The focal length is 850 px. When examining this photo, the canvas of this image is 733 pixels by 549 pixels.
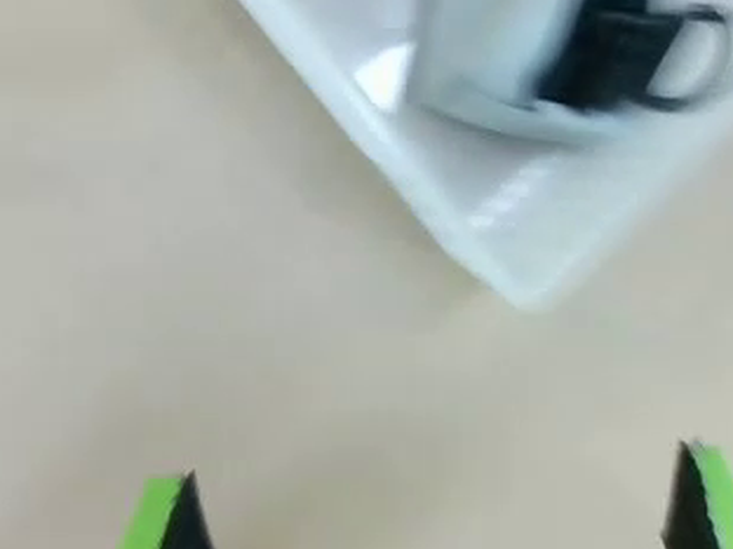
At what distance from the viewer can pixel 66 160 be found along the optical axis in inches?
12.04

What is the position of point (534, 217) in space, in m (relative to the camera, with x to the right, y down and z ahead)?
(0.065, -0.022, 0.325)

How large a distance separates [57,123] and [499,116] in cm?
16.3

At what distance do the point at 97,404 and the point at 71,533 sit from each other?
0.054m

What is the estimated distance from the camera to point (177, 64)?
312 mm

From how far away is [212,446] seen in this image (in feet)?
1.057

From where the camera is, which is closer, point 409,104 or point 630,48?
point 630,48

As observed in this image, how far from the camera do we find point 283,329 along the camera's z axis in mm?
325

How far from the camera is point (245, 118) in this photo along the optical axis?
0.319 metres

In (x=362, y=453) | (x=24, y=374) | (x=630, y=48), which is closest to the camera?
(x=630, y=48)

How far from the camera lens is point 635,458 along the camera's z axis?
35.8 cm

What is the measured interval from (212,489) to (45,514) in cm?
6.7

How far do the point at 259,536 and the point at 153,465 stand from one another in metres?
0.050

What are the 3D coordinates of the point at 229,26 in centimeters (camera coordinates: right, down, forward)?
(-5.3, -9.5, 31.5)

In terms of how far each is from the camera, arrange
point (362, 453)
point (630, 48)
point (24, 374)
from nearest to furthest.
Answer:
point (630, 48) → point (24, 374) → point (362, 453)

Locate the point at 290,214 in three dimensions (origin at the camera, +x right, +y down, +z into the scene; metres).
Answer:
(-0.029, -0.023, 0.324)

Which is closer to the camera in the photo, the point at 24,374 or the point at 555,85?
the point at 555,85

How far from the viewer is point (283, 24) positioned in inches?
9.72

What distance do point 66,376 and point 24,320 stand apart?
0.027 meters

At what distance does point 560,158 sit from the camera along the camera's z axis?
0.336 m

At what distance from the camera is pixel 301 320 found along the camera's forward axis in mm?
327

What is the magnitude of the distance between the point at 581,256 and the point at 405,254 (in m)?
0.082

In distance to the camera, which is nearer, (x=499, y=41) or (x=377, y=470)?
(x=499, y=41)
